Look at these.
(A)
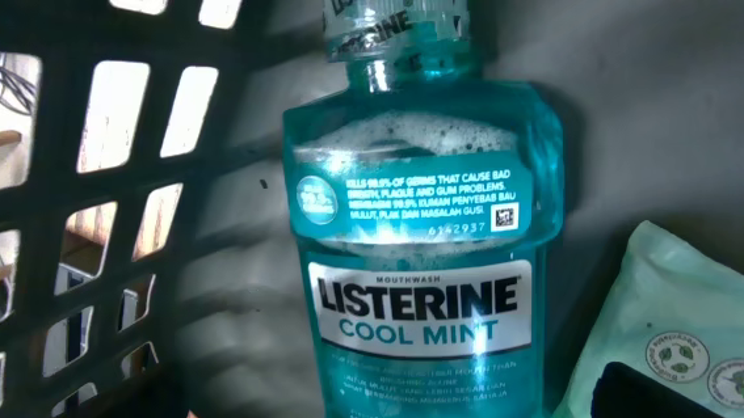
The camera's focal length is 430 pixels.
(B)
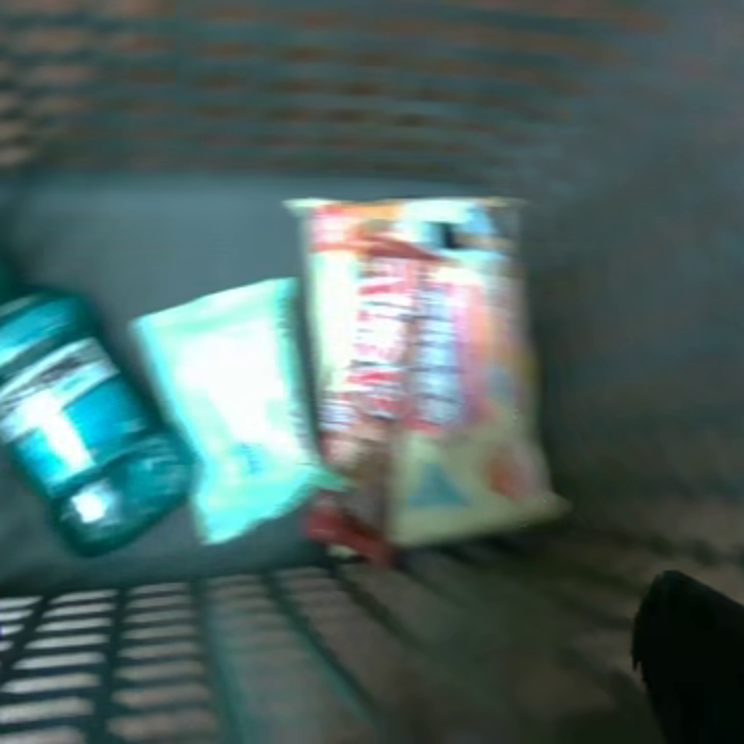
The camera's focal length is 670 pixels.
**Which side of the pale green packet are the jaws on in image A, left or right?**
Left.

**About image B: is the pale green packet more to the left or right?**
Left.

